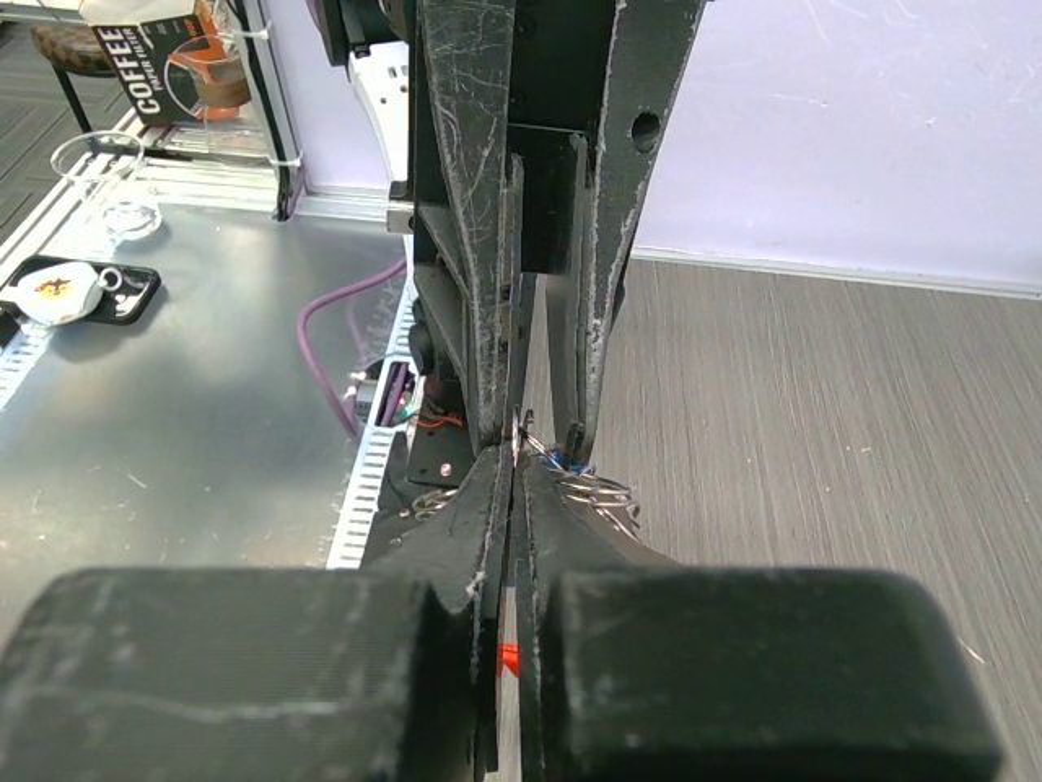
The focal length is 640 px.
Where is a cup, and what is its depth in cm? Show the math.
Position in the image: (103, 162)
Endpoints: (85, 206), (142, 159)
Apparent size = √((142 − 85)² + (206 − 159)²) = 74 px
True size ≈ 9.7 cm
Distance from the camera = focal length × true size / apparent size = 640 × 9.7 / 74 = 83.9 cm
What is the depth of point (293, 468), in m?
0.563
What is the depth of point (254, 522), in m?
0.530
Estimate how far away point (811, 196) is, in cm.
74.7
